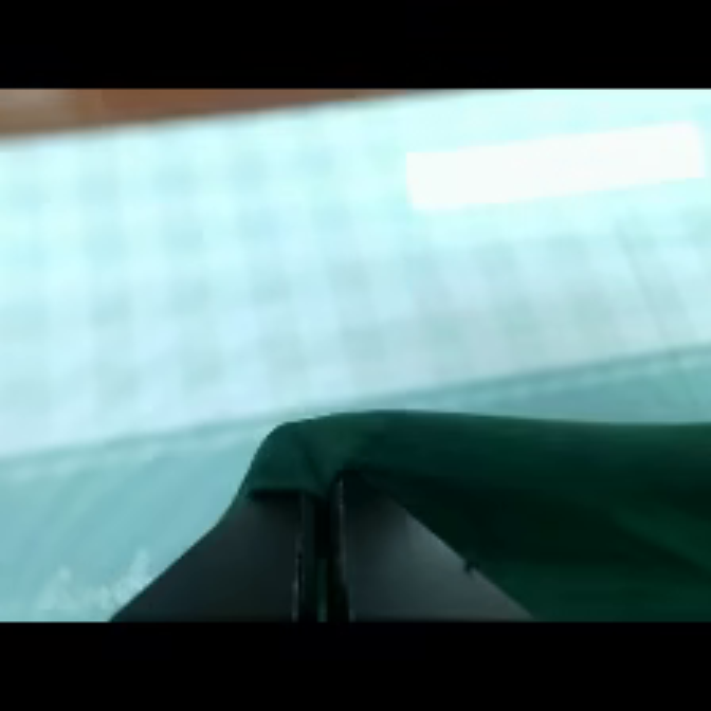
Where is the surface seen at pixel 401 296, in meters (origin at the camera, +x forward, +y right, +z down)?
(0.758, 0.070, -0.071)

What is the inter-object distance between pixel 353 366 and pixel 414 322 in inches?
3.08

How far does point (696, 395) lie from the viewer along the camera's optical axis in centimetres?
73.0

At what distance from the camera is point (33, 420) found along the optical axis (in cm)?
67.5

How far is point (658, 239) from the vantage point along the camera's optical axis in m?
0.81

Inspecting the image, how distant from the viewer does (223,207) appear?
2.603 ft

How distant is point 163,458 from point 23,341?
17.9cm

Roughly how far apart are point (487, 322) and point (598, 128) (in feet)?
0.98

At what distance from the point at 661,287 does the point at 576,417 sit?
18.4cm

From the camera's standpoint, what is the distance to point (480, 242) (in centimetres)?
79.3

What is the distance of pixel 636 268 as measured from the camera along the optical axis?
0.79 m

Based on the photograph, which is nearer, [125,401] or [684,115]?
[125,401]

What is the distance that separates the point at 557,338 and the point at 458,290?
107mm

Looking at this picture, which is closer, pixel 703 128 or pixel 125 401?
pixel 125 401

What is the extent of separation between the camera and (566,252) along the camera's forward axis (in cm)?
79.4

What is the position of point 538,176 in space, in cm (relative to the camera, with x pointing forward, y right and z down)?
(83.5, 22.7, -21.1)

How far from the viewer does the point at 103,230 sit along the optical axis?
2.522 ft

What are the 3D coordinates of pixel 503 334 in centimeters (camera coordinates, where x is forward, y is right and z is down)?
(74.5, 16.8, -3.2)

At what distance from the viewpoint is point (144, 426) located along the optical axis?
2.224 ft

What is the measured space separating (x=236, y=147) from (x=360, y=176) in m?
0.14
